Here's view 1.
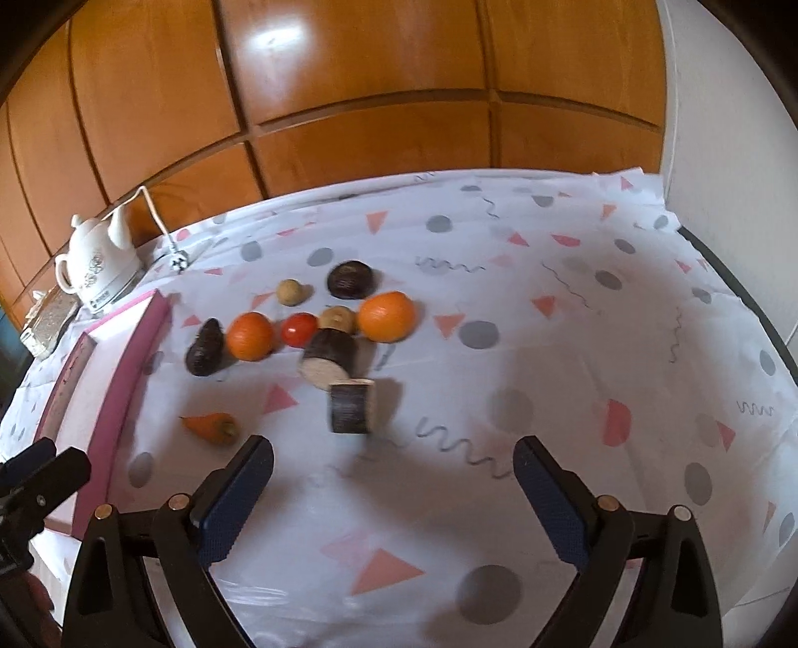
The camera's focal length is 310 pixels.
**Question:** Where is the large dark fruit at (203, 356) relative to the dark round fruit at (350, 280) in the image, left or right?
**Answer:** Left

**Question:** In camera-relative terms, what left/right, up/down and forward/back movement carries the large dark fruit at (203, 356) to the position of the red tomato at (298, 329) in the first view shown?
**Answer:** Right: 7.7 centimetres, up: 2.0 centimetres, forward: 1.5 centimetres

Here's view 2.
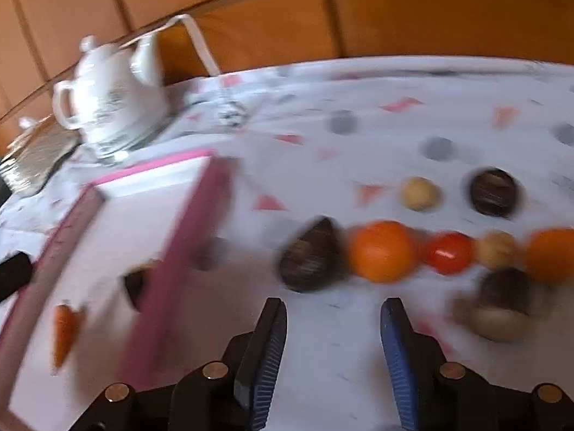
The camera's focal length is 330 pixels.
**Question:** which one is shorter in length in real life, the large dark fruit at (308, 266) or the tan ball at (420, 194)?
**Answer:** The tan ball

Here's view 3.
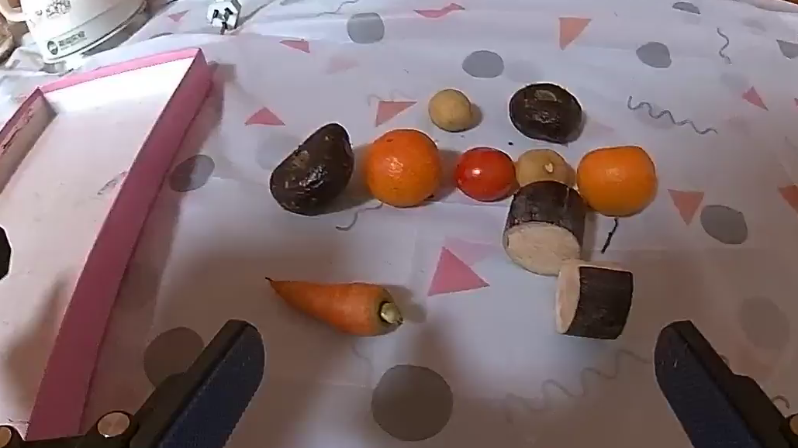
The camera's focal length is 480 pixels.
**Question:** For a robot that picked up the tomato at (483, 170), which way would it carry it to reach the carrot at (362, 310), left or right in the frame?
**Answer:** Left

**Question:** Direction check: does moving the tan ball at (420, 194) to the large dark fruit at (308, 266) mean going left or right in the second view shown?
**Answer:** Left

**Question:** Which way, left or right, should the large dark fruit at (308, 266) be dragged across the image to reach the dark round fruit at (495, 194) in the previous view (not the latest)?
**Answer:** Right

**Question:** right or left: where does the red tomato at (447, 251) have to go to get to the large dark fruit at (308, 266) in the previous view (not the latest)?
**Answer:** Left

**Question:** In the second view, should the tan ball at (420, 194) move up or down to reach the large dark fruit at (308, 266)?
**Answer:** Down

